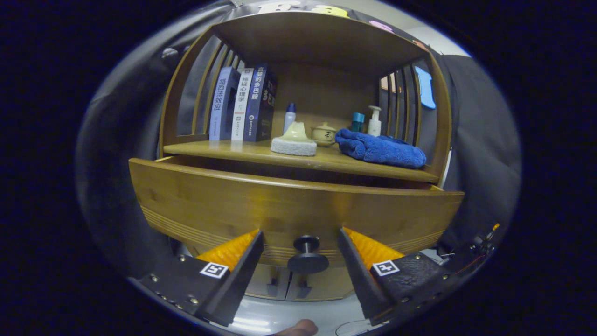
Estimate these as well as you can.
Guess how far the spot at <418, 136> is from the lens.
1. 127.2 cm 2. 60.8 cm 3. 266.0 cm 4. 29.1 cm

4

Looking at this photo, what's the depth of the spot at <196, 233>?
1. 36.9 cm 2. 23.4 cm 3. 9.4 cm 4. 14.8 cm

4

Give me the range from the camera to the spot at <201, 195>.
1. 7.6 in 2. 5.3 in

2

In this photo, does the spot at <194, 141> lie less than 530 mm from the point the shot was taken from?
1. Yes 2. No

1

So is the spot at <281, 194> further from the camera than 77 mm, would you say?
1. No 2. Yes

2

